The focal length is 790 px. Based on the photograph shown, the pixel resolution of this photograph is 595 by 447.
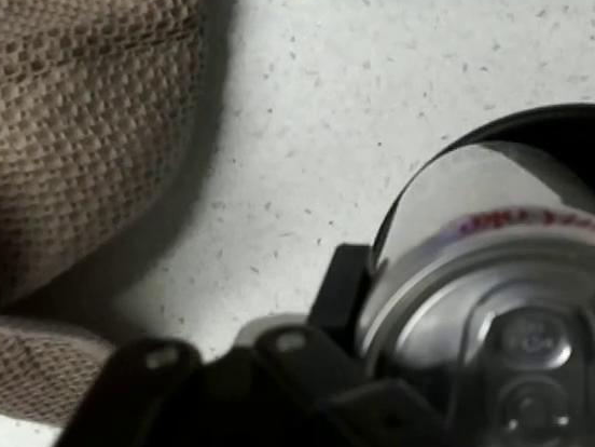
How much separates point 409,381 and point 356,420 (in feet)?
0.085

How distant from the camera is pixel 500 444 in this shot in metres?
0.120

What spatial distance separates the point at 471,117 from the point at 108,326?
0.544ft

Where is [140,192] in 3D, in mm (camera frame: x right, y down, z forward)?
(-53, -11, 273)

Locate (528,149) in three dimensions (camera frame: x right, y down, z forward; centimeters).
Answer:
(6.2, -2.0, 20.8)

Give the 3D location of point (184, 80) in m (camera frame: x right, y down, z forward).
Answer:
(-0.038, -0.049, 0.273)

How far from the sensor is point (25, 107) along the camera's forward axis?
257 mm

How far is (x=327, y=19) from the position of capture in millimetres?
278

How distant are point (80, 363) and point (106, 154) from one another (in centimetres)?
9.2

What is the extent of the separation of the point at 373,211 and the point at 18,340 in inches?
5.55

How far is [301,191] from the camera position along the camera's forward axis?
0.293 metres

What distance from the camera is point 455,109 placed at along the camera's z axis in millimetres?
272

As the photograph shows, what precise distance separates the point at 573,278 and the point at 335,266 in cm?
4.8

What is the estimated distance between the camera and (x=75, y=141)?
259 millimetres

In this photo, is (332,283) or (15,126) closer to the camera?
(332,283)

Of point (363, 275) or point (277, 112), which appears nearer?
point (363, 275)

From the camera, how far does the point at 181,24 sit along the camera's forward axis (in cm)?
26.7

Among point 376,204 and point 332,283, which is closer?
point 332,283

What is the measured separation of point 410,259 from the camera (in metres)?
0.124

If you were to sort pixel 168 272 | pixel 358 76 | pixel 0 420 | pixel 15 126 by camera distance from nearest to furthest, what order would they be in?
pixel 15 126
pixel 358 76
pixel 168 272
pixel 0 420

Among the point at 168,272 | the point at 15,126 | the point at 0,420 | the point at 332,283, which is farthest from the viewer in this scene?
the point at 0,420

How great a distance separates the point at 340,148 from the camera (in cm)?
28.5
